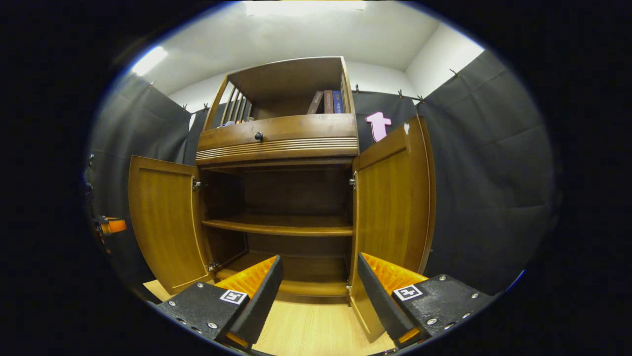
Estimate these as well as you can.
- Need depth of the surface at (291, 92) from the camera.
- Estimated at 32.3 inches.
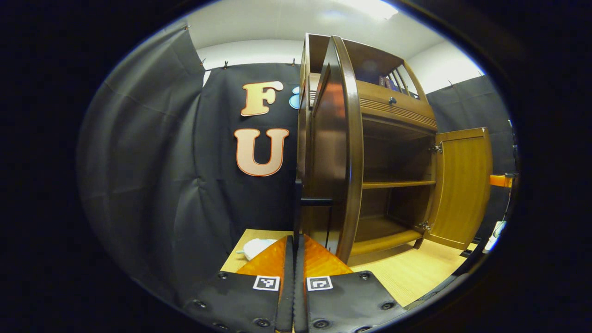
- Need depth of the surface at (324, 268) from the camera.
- Estimated at 2.9 inches.
